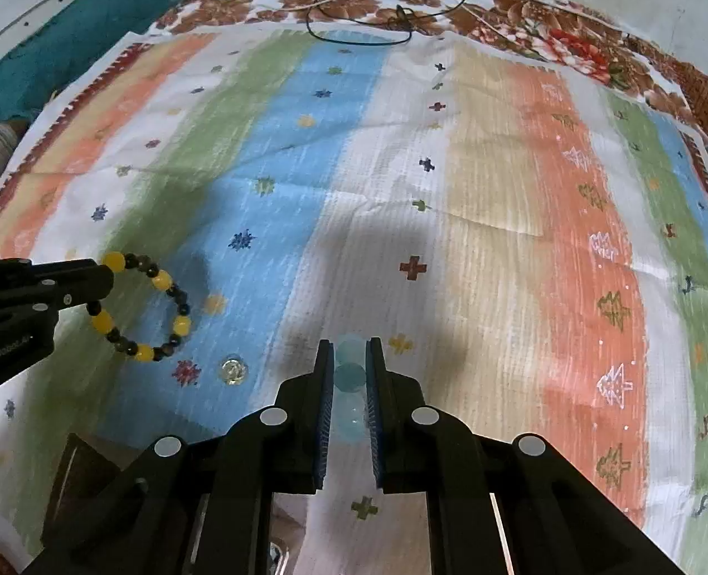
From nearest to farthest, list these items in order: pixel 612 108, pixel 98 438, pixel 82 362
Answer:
pixel 98 438, pixel 82 362, pixel 612 108

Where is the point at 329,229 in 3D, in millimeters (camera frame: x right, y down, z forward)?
(-20, -46, 274)

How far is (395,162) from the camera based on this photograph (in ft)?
1.008

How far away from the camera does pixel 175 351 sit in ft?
0.750

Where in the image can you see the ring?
[232, 369]

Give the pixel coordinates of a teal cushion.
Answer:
(60, 45)

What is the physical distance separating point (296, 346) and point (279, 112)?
27.8 cm

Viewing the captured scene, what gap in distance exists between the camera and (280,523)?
0.574ft

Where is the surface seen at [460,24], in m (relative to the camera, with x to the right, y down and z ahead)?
(0.201, -0.491, 0.483)

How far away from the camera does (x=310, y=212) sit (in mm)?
284

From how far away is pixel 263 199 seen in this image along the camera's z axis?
0.294 meters

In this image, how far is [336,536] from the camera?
0.171 meters

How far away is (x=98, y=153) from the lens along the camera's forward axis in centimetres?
34.0

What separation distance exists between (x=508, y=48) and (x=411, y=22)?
189mm

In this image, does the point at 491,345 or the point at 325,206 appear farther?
the point at 325,206

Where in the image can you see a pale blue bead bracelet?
(349, 379)

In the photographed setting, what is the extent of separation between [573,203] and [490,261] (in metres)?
0.137

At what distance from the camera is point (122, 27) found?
48.9cm

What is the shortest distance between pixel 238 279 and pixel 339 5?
2.064 ft

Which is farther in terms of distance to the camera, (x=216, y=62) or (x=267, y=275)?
(x=216, y=62)
